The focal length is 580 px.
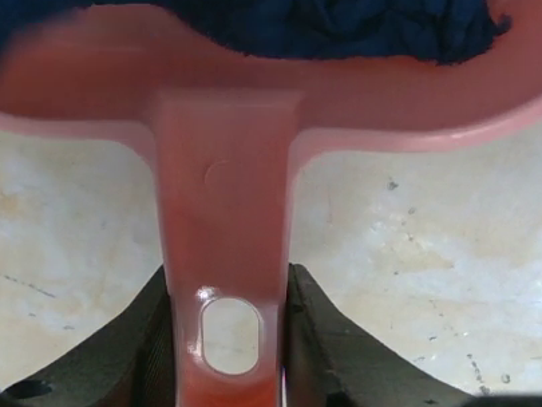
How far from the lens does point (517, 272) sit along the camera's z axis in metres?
0.156

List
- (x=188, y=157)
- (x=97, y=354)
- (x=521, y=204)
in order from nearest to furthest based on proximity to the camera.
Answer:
(x=97, y=354)
(x=188, y=157)
(x=521, y=204)

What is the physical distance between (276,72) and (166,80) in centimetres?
2.2

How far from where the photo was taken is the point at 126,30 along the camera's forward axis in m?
0.120

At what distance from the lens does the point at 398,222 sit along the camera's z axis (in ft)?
0.491

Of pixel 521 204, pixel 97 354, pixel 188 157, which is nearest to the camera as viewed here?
pixel 97 354

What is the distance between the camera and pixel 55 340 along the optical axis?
0.183 meters

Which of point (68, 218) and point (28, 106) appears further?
point (68, 218)

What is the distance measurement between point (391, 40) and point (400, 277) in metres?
0.069

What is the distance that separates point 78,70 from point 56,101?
0.010 metres

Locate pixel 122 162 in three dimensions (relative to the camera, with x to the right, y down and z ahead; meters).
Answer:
(-0.038, -0.010, 0.144)

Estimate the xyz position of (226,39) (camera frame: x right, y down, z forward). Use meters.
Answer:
(-0.009, -0.033, 0.117)

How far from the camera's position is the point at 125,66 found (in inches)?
4.55

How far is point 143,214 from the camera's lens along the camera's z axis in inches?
6.01

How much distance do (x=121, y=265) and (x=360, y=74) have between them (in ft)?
0.292

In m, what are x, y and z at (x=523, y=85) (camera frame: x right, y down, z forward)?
(0.043, -0.020, 0.101)

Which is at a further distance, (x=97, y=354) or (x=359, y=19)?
(x=359, y=19)

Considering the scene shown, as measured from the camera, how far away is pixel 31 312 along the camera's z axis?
0.176m

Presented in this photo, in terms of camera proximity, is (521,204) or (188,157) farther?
(521,204)

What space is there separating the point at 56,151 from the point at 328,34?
2.93 inches

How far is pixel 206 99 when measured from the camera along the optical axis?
0.106 metres

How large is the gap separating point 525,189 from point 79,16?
110 millimetres

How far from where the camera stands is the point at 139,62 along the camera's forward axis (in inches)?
4.59
